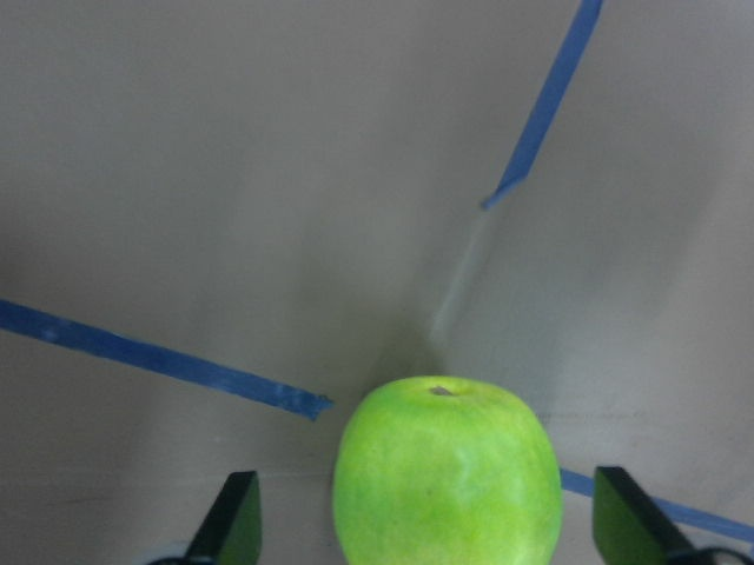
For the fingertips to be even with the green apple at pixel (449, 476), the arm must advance 0.010 m.
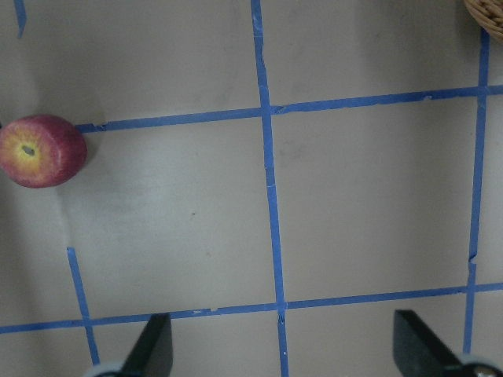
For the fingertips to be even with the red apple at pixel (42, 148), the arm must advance 0.192 m.
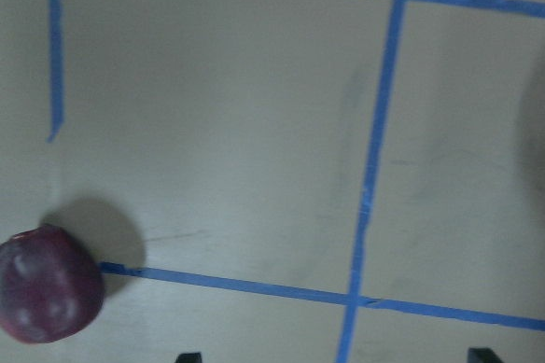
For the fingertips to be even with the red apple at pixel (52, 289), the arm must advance 0.137 m.
